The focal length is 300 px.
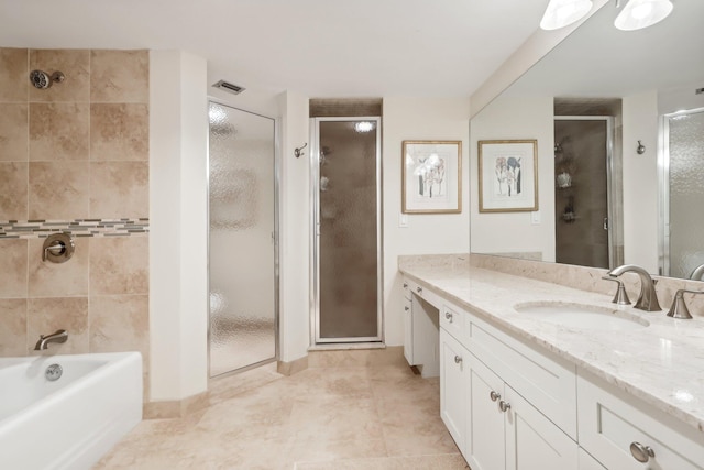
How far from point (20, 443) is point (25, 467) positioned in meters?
0.09

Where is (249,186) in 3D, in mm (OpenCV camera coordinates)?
(-848, -399, 2512)

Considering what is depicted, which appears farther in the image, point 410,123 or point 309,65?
point 410,123

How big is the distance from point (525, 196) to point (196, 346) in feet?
7.91

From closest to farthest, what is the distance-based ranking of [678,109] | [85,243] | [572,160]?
[678,109]
[572,160]
[85,243]

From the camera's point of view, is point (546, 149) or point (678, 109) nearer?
point (678, 109)

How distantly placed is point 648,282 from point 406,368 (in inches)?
72.7

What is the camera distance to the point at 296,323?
2.56m

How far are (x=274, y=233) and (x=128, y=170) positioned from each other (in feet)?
3.63

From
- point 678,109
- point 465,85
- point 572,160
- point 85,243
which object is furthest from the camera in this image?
point 465,85

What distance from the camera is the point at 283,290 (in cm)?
253

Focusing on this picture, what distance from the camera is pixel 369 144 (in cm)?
275

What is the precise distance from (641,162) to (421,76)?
1.56m

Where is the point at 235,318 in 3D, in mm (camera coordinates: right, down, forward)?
(-931, 671, 2443)

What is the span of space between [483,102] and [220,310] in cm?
264

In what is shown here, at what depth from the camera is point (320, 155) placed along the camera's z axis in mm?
2730

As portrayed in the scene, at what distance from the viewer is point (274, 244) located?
8.68ft

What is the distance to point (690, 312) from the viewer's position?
107cm

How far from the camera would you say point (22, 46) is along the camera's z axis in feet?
6.30

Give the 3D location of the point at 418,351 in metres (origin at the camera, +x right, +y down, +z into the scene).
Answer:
(0.51, 0.90, 2.35)

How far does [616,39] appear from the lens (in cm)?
131

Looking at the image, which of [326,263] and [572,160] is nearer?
[572,160]

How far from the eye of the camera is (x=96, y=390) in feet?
4.85
